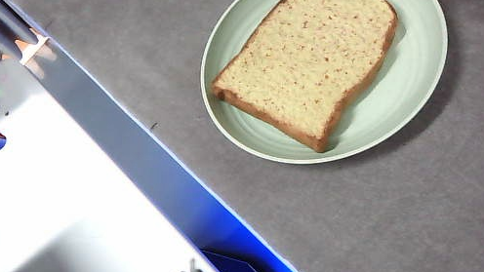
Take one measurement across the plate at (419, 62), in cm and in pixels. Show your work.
Physical size ≈ 20.4 cm
Edges: (201, 64), (444, 64)
Size in the image = 444 − 201 = 243 px
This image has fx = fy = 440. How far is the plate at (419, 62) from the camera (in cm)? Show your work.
Distance from the camera = focal length × physical size ÷ size in the image = 440 × 20.4 ÷ 243 = 36.9 cm
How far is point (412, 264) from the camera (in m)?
0.315
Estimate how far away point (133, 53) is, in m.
0.477
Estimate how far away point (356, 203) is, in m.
0.342
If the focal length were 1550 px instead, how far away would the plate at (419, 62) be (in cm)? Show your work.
Distance from the camera = focal length × physical size ÷ size in the image = 1550 × 20.4 ÷ 243 = 130.1 cm
